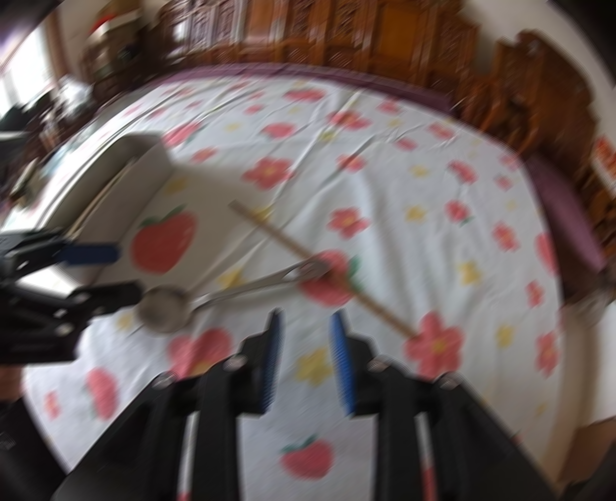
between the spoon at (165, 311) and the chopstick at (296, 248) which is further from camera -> the chopstick
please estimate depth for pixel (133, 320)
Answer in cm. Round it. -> roughly 17 cm
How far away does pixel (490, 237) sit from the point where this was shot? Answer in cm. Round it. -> roughly 22 cm
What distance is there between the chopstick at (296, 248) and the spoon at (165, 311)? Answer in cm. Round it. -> roughly 12 cm
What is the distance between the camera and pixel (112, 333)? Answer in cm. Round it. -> roughly 16 cm
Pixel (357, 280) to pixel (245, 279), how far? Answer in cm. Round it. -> roughly 9 cm
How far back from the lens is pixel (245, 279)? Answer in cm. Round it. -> roughly 19 cm
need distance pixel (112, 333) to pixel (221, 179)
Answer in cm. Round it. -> roughly 21 cm
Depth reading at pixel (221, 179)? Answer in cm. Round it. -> roughly 25 cm
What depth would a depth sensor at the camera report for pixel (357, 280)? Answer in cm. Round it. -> roughly 19 cm
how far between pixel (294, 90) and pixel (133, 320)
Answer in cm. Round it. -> roughly 49 cm
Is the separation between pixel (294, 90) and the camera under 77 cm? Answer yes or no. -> yes
